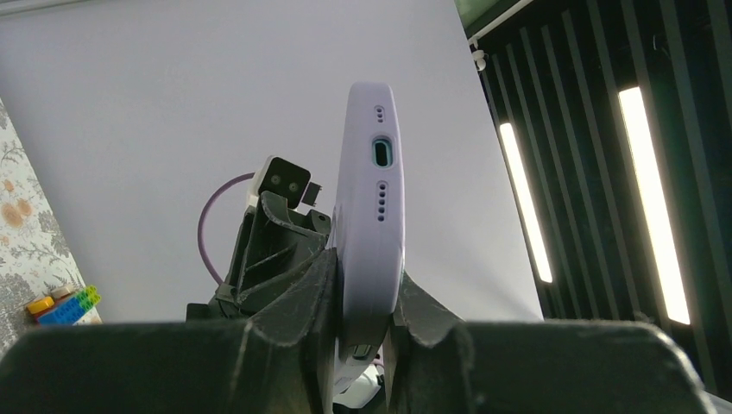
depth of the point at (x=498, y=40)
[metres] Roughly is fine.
2.4 metres
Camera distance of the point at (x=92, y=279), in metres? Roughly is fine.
0.7 metres
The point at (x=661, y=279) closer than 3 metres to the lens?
yes
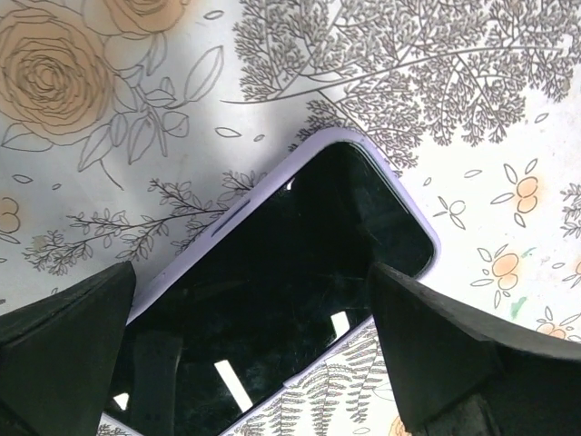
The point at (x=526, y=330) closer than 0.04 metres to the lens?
no
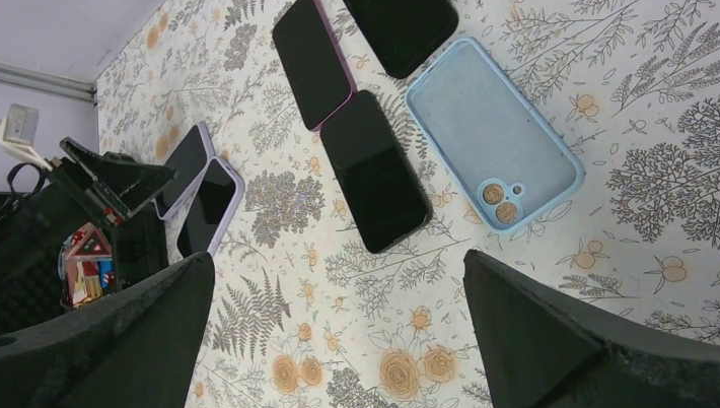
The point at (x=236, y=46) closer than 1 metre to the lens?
yes
